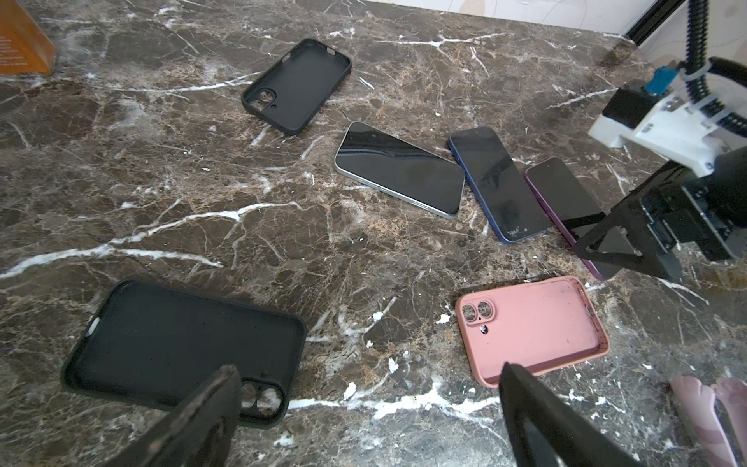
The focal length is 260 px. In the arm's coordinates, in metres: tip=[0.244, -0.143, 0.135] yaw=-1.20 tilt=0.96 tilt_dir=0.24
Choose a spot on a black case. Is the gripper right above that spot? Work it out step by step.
Black case: pixel (182, 347)
Spot straight below the gripper: (336, 382)
Offset right in the image ≈ -0.115 m
Offset up in the image ≈ 0.022 m
Image right, in the arm's axes = (cos(yaw), sin(yaw)) = (cos(-1.20), sin(-1.20)) = (0.362, -0.932)
Image up, in the arm's axes = (-sin(yaw), cos(yaw)) = (0.932, 0.362)
Move = offset right * image right + offset up * image up = -0.115 * (0.362, -0.932) + 0.022 * (0.932, 0.362) = (-0.021, 0.115) m
Goal = tip + move = (0.244, -0.143) + (-0.021, 0.115) = (0.223, -0.028) m
Length of the move = sqrt((-0.021)^2 + 0.115^2) = 0.117 m
Lined up (within 0.02 m)? 0.117 >= 0.02, so no
